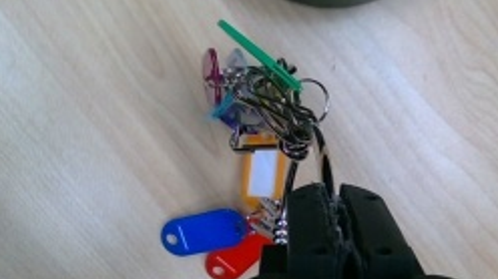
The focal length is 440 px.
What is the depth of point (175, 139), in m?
0.232
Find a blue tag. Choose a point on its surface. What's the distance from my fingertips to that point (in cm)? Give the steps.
Where the fingertips would meet: pixel (329, 231), depth ≈ 11.2 cm
Blue tag: pixel (211, 231), depth ≈ 23.4 cm
Ahead = object depth − fingertip depth = 23.4 − 11.2 = 12.2 cm
Right of the fingertips ≈ -5.3 cm
Down from the fingertips ≈ 0.7 cm
Total distance = √(ahead² + right² + down²) = √(12.2² + (-5.3)² + 0.7²) = 13.3 cm
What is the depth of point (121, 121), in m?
0.225
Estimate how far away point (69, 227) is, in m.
0.230
